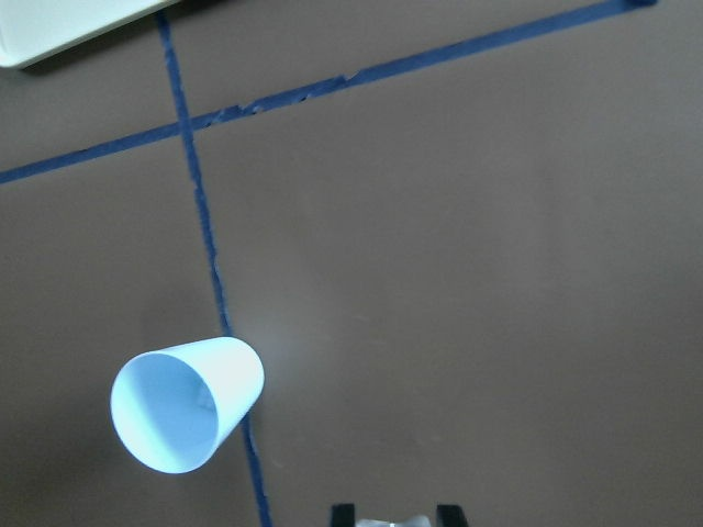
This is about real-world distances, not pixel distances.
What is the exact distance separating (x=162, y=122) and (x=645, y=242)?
1.132 feet

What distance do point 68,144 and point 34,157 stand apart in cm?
3.6

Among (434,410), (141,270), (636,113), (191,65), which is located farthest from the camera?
(141,270)

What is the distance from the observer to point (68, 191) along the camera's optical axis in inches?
16.30

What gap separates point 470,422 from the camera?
0.34m

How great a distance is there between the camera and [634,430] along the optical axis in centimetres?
31.7

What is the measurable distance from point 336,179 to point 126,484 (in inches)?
12.17

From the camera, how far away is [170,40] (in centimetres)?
37.9

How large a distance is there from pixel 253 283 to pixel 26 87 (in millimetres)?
254

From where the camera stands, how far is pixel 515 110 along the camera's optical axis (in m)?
0.32

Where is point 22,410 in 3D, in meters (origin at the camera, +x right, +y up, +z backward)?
(-0.291, -0.131, -0.447)

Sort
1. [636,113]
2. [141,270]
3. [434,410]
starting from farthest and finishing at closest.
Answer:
[141,270] > [434,410] > [636,113]

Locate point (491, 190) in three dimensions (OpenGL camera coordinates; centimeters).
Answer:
(9.0, 4.6, -32.8)

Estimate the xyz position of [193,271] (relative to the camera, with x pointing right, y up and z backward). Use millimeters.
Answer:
(-122, -8, -390)

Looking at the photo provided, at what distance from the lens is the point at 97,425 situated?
426 millimetres

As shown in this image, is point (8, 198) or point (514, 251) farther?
point (8, 198)

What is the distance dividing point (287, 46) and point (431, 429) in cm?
28.5

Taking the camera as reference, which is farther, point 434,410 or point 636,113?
point 434,410

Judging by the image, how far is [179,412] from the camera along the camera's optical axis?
361 mm

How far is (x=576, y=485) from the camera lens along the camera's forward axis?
32.9 cm

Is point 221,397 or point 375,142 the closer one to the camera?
point 221,397

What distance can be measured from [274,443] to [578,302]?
0.784 feet

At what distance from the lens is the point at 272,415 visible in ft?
1.25
